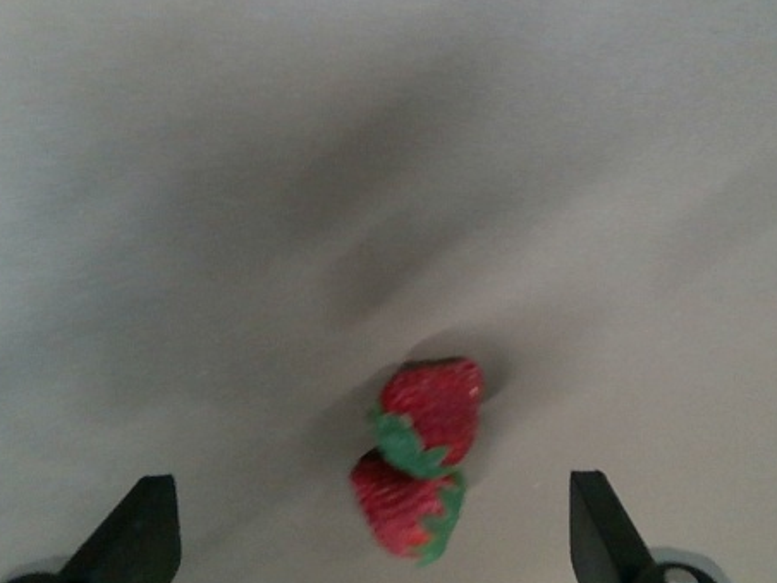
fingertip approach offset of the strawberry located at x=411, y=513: 0.04m
